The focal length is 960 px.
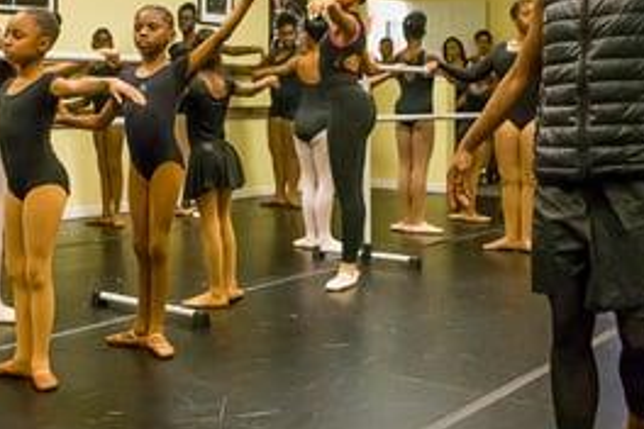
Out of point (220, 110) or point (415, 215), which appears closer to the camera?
point (220, 110)

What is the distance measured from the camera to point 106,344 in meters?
3.58

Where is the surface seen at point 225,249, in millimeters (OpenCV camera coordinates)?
(-417, 148, 4219)

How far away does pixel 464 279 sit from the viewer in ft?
15.9

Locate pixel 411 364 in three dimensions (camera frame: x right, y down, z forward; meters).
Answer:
(0.31, 0.51, 3.35)

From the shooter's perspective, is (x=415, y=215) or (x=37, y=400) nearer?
(x=37, y=400)

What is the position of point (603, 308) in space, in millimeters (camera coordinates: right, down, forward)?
(569, 187, 1963)

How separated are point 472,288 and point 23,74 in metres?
2.39

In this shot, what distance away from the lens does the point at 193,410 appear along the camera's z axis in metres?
2.87

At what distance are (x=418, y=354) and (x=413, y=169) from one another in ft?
10.1

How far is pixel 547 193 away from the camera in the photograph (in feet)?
6.82

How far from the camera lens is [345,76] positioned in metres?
4.35

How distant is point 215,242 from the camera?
4079 millimetres

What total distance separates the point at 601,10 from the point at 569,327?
2.22ft

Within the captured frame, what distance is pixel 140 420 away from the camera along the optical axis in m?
2.79

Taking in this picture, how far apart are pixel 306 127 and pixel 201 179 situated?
53.2 inches

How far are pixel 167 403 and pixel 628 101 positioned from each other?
1662 millimetres

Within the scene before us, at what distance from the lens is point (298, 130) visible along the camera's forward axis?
208 inches

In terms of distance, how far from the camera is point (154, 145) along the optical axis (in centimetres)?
327

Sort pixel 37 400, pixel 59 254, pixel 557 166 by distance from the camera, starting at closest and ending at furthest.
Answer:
pixel 557 166 < pixel 37 400 < pixel 59 254

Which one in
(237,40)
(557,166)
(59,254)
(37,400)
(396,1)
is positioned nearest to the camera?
(557,166)

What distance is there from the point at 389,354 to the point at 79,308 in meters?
1.46
